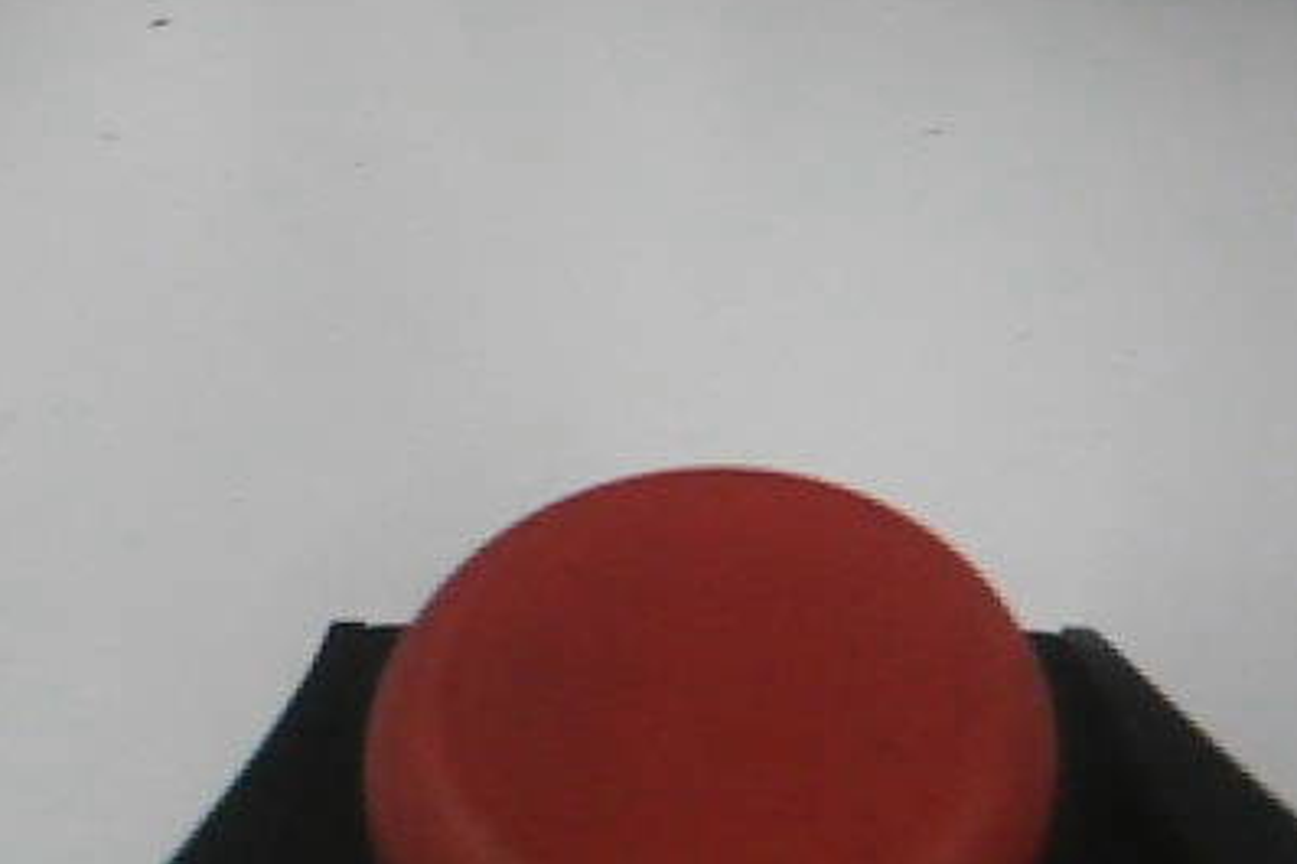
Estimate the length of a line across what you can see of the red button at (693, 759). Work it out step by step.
True size ≈ 3.9 cm
Edge pixels: (366, 759), (1054, 759)
Apparent size = 1054 - 366 = 688 px
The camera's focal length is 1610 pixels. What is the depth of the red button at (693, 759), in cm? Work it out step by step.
Depth = focal length * true size / apparent size = 1610 * 3.9 / 688 = 9.1 cm
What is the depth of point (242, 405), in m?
0.198
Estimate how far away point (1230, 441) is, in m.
0.189
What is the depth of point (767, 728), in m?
0.091
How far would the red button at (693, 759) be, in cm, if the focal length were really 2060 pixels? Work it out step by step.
Depth = focal length * true size / apparent size = 2060 * 3.9 / 688 = 11.7 cm
